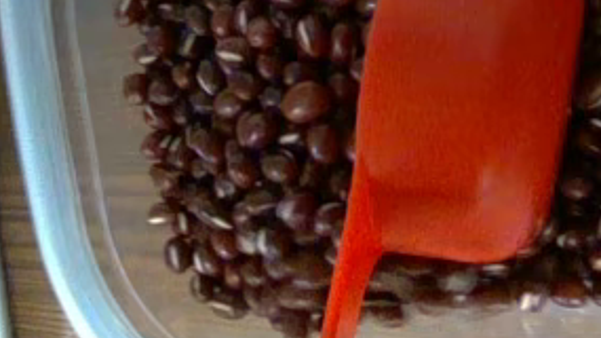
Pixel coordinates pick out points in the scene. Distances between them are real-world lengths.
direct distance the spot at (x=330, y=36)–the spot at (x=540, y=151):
4.2 centimeters
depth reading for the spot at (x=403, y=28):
10.3 centimeters
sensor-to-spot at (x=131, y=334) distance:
13.0 centimeters
